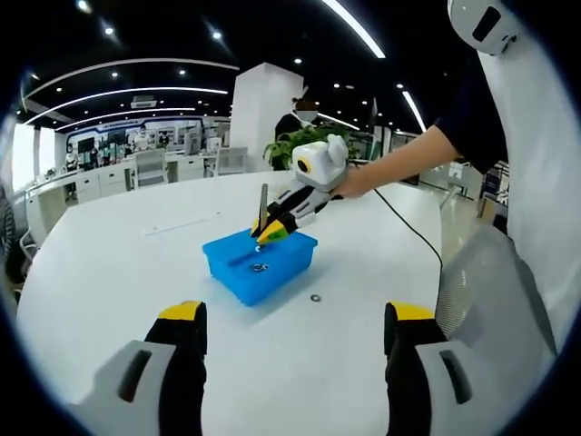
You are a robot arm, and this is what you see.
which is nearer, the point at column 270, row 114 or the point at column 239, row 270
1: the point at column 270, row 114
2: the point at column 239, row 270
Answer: 2: the point at column 239, row 270
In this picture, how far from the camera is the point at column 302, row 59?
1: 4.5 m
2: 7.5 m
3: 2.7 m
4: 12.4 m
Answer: 3: 2.7 m
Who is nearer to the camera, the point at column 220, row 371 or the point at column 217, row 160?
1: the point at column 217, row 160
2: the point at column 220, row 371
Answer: 2: the point at column 220, row 371
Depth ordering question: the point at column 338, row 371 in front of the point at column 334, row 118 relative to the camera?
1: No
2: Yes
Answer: 2: Yes
